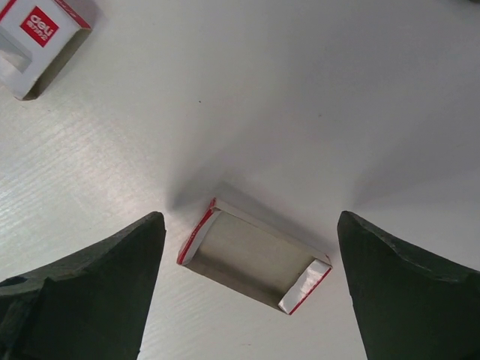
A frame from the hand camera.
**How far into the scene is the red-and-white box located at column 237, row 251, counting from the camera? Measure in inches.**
6.6 in or so.

